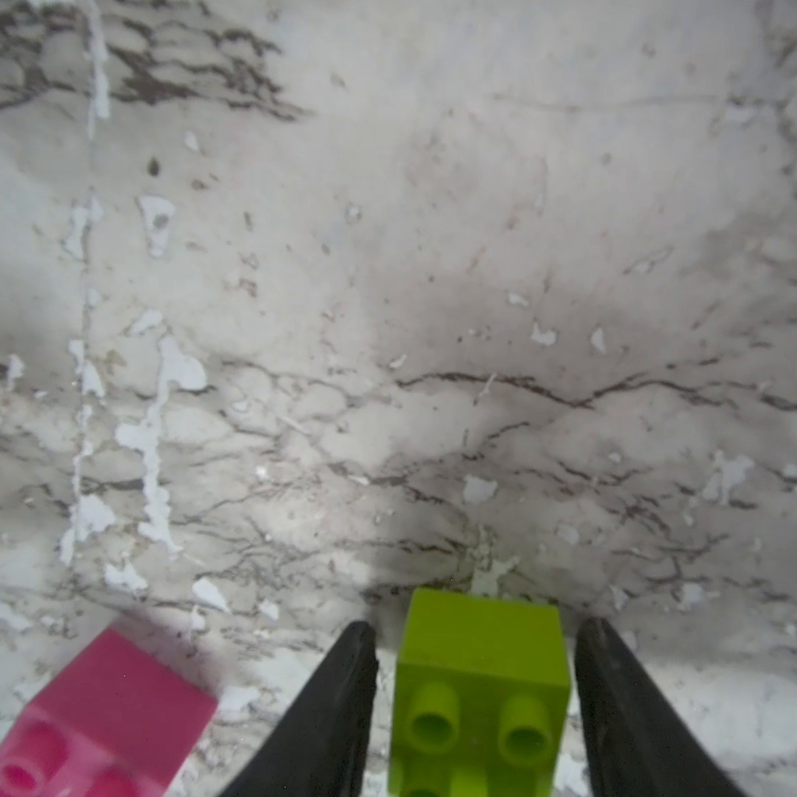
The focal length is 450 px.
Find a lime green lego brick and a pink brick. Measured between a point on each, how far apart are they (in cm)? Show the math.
Lime green lego brick: at (482, 665), depth ≈ 7.4 cm
Pink brick: at (105, 732), depth ≈ 9.1 cm
Gap in the image plane ≈ 8.0 cm
Depth gap = 9.1 − 7.4 = 1.7 cm
Distance = √(gap in the image plane² + depth gap²) = √(8.0² + 1.7²) = 8.2 cm
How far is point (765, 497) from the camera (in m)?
0.09
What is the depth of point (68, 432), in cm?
9.2
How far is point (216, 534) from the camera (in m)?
0.10
